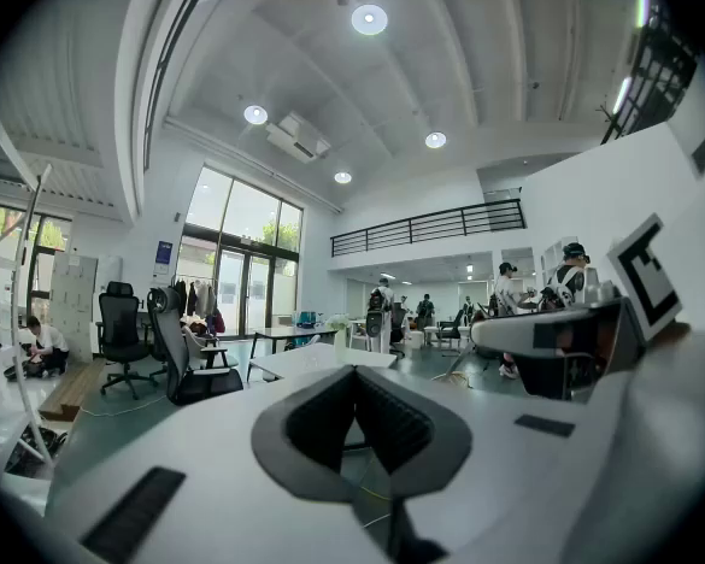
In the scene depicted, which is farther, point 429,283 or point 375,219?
point 429,283

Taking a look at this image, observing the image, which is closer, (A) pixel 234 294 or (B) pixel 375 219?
(A) pixel 234 294

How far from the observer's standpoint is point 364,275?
289.90 inches

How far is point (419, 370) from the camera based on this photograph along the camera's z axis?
9.389 feet

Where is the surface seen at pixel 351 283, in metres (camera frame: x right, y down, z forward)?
(-0.052, 0.080, 7.730)

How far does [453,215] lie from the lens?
4.419m

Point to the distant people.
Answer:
(504, 281)

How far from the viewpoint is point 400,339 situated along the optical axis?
366.5cm

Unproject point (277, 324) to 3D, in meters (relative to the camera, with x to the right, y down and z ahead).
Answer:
(-2.204, 1.276, 5.105)

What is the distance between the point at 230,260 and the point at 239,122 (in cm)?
374.9

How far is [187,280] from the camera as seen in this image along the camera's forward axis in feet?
10.572

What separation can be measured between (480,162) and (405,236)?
3.133 m

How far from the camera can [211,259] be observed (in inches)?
147.95

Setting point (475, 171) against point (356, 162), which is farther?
point (356, 162)

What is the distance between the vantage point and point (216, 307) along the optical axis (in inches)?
139.46

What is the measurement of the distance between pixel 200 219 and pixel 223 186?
3.846ft

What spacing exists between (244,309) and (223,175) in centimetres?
370.2

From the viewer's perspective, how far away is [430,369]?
2876mm
